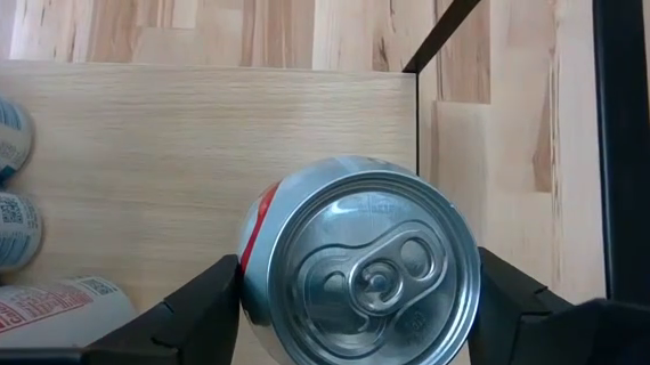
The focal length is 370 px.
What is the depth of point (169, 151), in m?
0.22
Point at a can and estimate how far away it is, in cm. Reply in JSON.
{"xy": [359, 258], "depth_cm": 8.7}
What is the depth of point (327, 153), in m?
0.22
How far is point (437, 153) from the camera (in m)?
0.27
